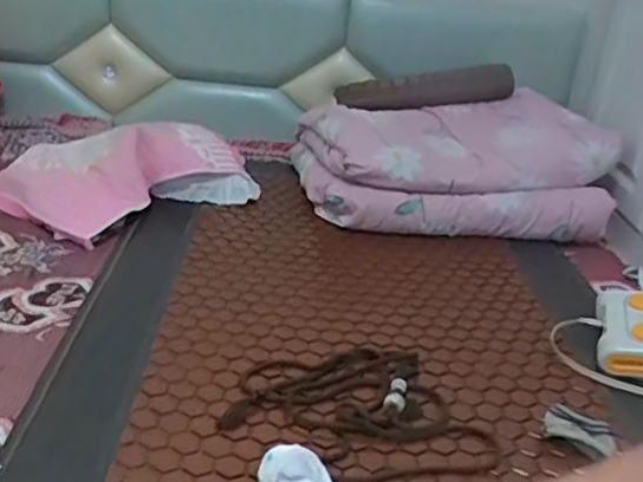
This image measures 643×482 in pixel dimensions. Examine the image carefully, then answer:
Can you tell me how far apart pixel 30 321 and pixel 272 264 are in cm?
37.6

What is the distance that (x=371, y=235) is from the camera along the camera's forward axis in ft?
4.132

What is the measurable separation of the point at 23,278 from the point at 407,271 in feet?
1.939

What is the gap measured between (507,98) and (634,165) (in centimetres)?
33.6

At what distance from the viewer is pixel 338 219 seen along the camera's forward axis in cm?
129.7

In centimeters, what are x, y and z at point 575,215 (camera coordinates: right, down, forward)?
(48.2, -4.8, 134.1)

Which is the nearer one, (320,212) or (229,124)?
(320,212)

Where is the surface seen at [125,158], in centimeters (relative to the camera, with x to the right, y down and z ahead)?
(-35.0, -14.7, 125.3)

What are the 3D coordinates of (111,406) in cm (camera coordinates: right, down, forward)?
(-22.9, 18.2, 76.6)

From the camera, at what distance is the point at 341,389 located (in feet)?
2.857

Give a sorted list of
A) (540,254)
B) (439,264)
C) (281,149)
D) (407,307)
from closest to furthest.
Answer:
(407,307) → (439,264) → (540,254) → (281,149)

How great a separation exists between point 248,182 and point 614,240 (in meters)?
0.707

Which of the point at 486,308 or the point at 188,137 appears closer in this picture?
the point at 486,308

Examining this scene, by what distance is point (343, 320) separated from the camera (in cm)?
100.5

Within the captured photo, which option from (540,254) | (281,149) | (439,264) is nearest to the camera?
(439,264)

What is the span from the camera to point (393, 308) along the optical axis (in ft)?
3.482

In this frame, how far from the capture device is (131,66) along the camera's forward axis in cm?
168.2

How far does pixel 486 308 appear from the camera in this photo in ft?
3.517

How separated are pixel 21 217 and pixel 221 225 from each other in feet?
1.131

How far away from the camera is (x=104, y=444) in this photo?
0.713m

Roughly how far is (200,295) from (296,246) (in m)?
0.243

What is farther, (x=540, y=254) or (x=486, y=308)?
(x=540, y=254)

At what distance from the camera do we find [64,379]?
0.775 m
